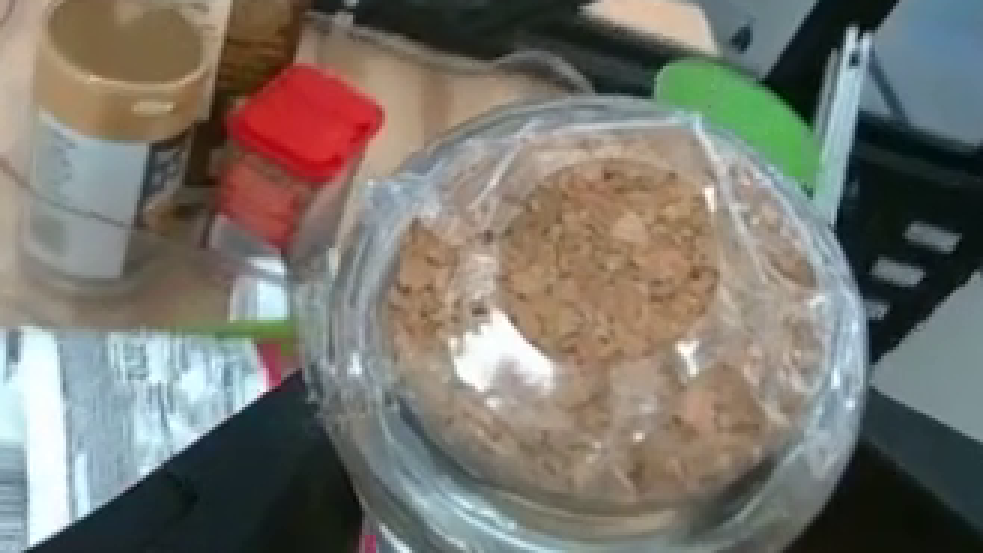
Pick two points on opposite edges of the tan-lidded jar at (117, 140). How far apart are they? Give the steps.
Real size ~ 5.4 cm
Edge pixels: (34, 116), (186, 160)
Apparent size = sqrt((186 - 34)**2 + (160 - 116)**2) = 158 px
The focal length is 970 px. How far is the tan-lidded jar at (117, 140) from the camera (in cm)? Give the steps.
Depth = focal length * real size / apparent size = 970 * 5.4 / 158 = 33.2 cm
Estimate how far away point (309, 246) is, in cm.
40.8
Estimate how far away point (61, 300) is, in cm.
38.5
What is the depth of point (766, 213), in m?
0.072
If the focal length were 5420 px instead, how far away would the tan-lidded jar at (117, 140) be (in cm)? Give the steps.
Depth = focal length * real size / apparent size = 5420 * 5.4 / 158 = 185.2 cm
